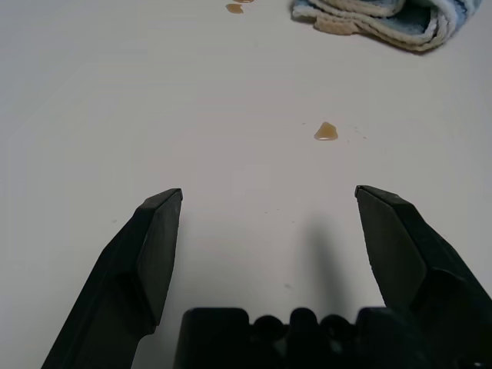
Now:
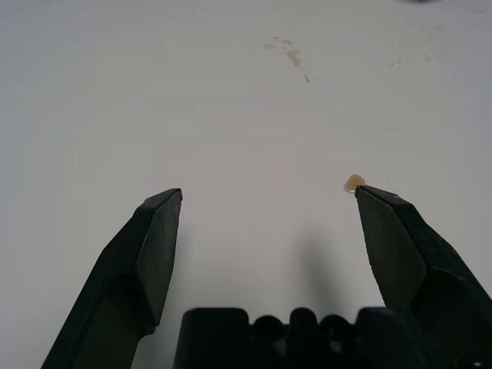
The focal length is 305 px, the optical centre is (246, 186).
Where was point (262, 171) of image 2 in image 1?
[221, 126]
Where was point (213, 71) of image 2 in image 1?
[167, 26]
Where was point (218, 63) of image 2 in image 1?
[172, 17]
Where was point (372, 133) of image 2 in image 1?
[333, 81]
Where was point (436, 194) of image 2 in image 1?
[395, 136]
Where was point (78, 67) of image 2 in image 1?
[15, 28]
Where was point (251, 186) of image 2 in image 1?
[211, 141]
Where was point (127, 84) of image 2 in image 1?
[73, 44]
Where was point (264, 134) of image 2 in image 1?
[223, 89]
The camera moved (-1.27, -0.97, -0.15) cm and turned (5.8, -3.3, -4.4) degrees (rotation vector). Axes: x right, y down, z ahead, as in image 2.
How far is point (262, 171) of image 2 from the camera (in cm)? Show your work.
Match in image 1: (221, 126)
Lens distortion: small
With the camera's turn undone = (221, 126) rotated by (-5.8, 3.3, 4.4) degrees = (242, 157)
Parallax in x = 242 - 262 = -20 px
Pixels from centre = 242 - 246 = -4 px
Depth = (focal length * move right - pixels from centre * move ahead) / parallax = (305 * (-1.27) - (-4) * (-0.15)) / (-20) = (-387.35 - 0.6) / (-20) = -387.95 / (-20) = 19.4 cm
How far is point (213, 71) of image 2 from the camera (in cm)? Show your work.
Match in image 1: (167, 26)
Lens distortion: small
With the camera's turn undone = (167, 26) rotated by (-5.8, 3.3, 4.4) degrees = (199, 61)
Parallax in x = 199 - 213 = -14 px
Pixels from centre = 199 - 246 = -47 px
Depth = (focal length * move right - pixels from centre * move ahead) / parallax = (305 * (-1.27) - (-47) * (-0.15)) / (-14) = (-387.35 - 7.05) / (-14) = -394.4 / (-14) = 28.2 cm
